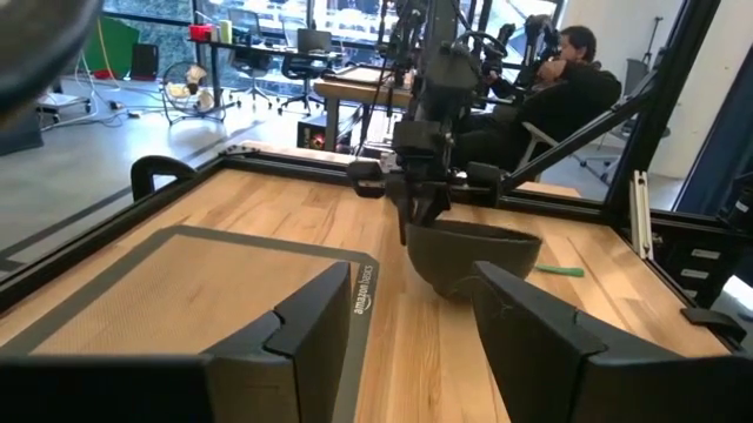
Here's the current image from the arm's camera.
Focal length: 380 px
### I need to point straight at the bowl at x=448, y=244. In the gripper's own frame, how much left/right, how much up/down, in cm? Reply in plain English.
Move the gripper 5.8 centimeters to the right and 10.1 centimeters down.

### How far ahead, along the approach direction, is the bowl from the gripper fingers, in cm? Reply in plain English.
Around 24.7 centimeters to go.

